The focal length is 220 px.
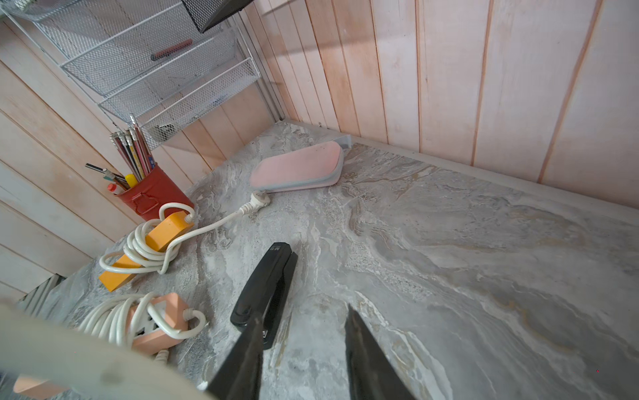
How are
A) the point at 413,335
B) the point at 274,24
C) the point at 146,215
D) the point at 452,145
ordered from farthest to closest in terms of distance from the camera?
the point at 274,24 > the point at 146,215 > the point at 452,145 > the point at 413,335

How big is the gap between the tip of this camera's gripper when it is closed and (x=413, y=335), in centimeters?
14.0

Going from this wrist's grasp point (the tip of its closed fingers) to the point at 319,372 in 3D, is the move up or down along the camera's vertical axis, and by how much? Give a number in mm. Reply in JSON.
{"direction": "down", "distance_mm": 93}

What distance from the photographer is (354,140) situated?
0.440 meters

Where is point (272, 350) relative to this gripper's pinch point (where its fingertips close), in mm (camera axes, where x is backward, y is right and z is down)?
(-130, -35, 93)

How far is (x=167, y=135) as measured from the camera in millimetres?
505

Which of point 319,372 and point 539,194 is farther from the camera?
point 539,194

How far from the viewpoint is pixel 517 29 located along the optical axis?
20.4cm

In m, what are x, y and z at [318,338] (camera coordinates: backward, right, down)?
(-0.215, 0.012, 0.127)

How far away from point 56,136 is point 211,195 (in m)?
0.359

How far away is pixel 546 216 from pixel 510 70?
5.38 inches

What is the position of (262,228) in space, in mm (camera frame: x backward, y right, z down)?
(-365, -72, 47)

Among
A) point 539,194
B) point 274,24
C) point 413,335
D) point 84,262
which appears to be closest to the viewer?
point 413,335

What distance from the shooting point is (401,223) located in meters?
0.265

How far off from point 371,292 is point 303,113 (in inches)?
19.69

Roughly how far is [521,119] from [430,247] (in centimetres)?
16.2

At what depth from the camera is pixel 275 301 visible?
243 millimetres

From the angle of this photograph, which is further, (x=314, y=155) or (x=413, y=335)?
(x=314, y=155)

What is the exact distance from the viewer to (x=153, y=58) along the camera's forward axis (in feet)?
1.679

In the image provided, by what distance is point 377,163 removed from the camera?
14.00 inches

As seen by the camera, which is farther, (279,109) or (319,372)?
(279,109)

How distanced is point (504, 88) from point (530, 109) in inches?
1.25

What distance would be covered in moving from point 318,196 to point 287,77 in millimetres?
362

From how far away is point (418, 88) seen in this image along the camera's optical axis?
311mm

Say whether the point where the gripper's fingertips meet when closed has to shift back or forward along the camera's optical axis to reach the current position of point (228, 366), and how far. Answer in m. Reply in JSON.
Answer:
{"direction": "back", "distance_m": 0.029}

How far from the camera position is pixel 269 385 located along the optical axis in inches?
8.09

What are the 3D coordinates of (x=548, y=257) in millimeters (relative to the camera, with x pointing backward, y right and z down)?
(-186, 202, 46)
